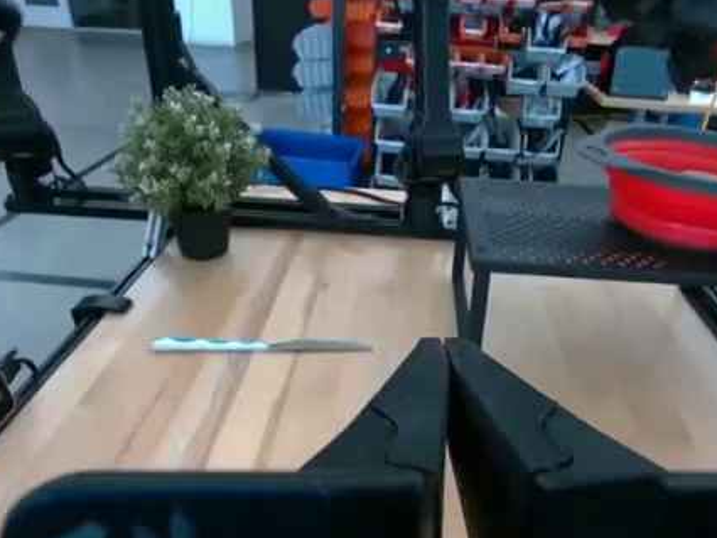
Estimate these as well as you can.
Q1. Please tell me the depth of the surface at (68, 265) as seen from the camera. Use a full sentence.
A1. From the viewpoint of this photo, the surface at (68, 265) is 2421 millimetres away.

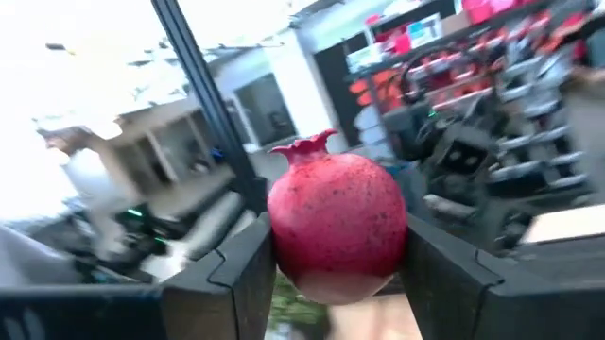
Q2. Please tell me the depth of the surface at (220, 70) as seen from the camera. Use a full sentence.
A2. From the viewpoint of this photo, the surface at (220, 70) is 4740 millimetres away.

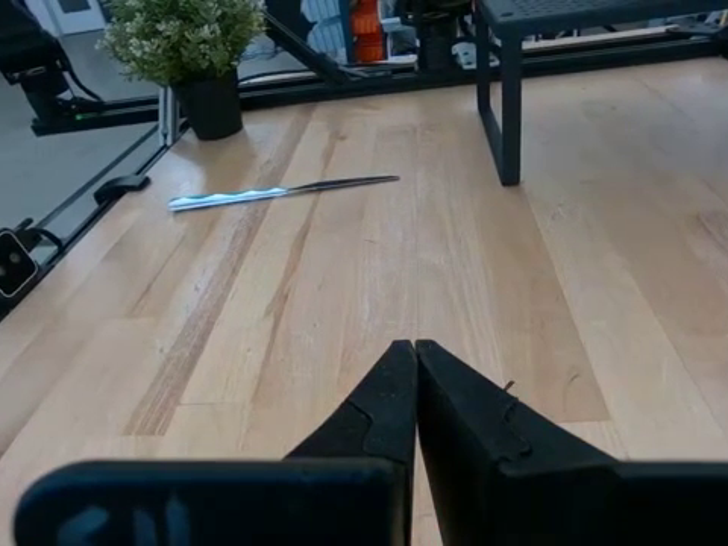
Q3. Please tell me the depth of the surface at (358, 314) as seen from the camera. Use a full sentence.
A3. From the viewpoint of this photo, the surface at (358, 314) is 327 millimetres away.

